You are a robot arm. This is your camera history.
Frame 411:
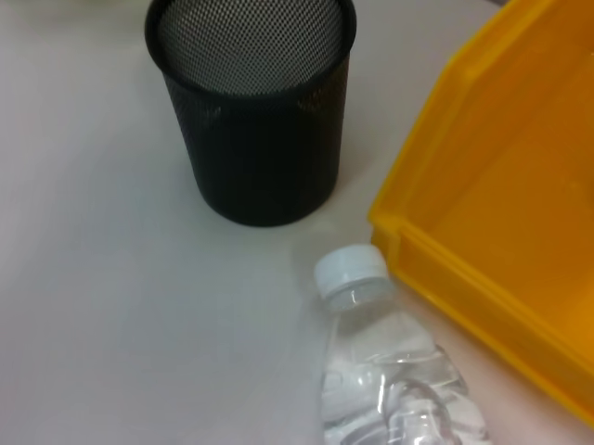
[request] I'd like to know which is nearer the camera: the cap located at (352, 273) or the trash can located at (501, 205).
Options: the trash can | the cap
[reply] the cap
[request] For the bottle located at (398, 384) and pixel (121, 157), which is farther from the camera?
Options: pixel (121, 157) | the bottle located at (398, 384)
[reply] pixel (121, 157)
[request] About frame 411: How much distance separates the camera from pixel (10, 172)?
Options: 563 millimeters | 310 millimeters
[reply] 310 millimeters
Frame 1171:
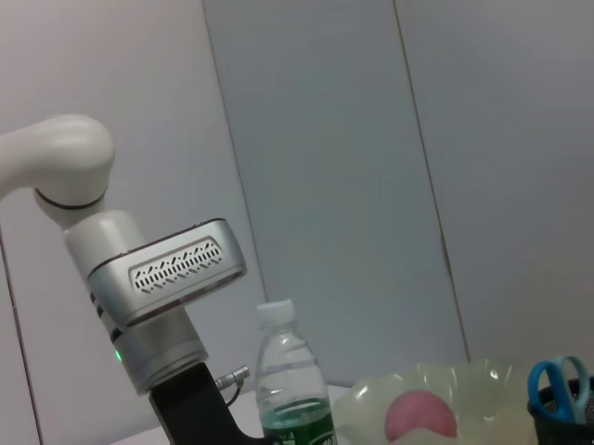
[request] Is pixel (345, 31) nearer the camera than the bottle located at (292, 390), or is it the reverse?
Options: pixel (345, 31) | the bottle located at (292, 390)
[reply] the bottle located at (292, 390)
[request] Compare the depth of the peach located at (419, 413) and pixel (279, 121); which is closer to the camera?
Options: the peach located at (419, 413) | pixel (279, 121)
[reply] the peach located at (419, 413)
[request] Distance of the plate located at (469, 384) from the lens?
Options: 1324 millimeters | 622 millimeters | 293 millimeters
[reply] 622 millimeters
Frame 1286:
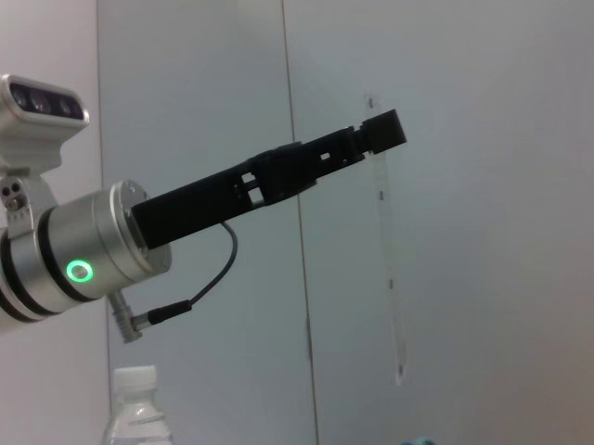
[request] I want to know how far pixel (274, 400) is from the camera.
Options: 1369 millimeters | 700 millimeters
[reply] 700 millimeters
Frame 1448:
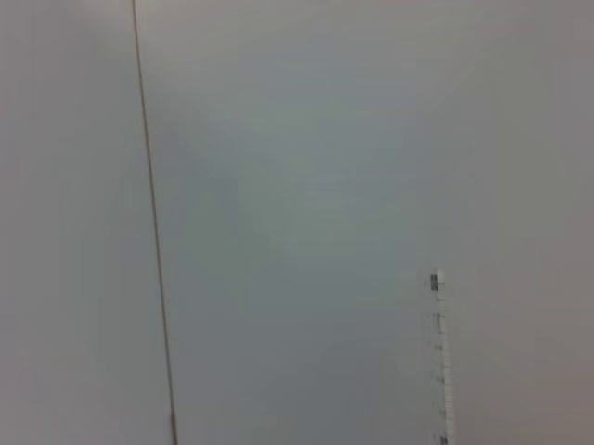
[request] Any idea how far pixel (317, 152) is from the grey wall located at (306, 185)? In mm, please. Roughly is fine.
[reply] 29 millimeters.
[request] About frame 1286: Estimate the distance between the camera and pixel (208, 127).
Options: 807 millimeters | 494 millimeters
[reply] 807 millimeters
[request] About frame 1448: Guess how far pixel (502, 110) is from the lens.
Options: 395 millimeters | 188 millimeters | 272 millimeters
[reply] 395 millimeters
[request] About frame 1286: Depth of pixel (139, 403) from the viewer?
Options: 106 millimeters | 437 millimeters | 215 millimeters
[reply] 437 millimeters
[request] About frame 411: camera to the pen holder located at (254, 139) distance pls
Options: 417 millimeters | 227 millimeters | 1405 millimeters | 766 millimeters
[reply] 227 millimeters
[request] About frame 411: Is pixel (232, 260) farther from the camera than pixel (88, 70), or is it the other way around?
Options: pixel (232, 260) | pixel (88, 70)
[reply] pixel (88, 70)
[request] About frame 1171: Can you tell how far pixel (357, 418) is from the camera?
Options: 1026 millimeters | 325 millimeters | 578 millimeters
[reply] 578 millimeters
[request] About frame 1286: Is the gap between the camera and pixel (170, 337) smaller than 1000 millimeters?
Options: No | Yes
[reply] Yes
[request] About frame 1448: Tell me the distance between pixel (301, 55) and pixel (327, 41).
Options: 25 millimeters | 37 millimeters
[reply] 25 millimeters
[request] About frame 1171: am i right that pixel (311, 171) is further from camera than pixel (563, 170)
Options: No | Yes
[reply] Yes
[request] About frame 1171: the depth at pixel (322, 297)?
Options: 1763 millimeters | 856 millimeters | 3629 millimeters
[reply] 856 millimeters
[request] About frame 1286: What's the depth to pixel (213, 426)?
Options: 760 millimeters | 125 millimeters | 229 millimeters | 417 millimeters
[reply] 760 millimeters
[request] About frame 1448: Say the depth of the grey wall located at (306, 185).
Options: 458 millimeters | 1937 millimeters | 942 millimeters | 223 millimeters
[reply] 458 millimeters
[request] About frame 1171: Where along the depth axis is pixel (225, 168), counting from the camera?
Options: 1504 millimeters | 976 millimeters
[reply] 976 millimeters
